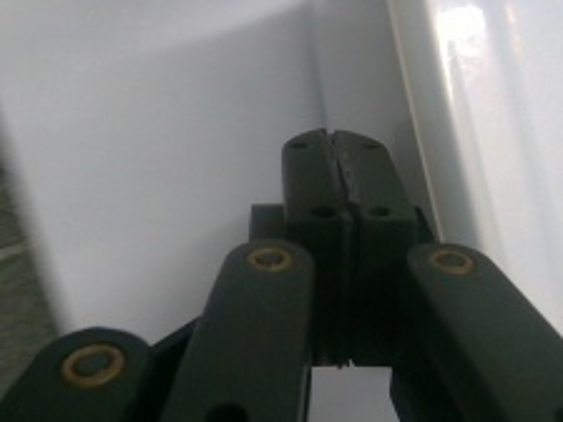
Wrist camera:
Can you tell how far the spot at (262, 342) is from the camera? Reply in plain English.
64 mm from the camera.
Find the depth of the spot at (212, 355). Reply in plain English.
62 mm from the camera.
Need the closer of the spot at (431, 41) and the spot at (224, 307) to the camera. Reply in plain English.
The spot at (224, 307) is nearer the lens.
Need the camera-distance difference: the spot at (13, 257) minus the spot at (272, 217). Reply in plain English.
679 mm more distance.
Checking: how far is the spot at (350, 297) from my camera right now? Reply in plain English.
It's 90 mm away.
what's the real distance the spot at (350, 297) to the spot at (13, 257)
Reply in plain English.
It comes to 790 mm.
